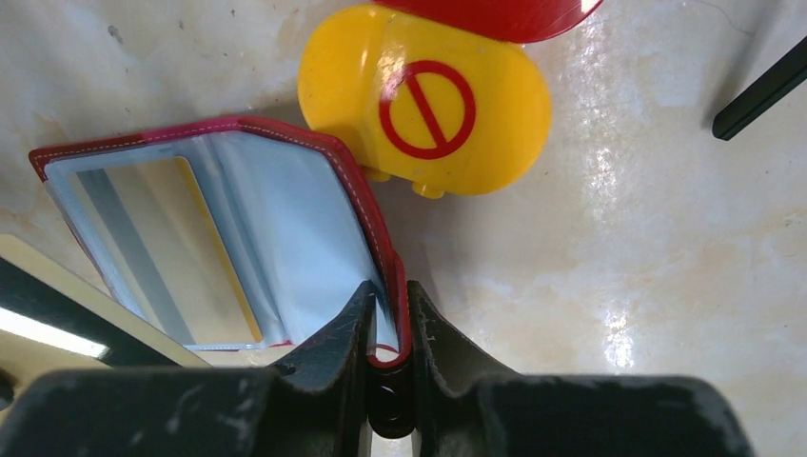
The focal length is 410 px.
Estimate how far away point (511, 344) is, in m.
0.171
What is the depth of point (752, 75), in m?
0.112
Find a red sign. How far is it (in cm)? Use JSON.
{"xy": [446, 145], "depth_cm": 10.8}
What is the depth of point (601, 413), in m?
0.031
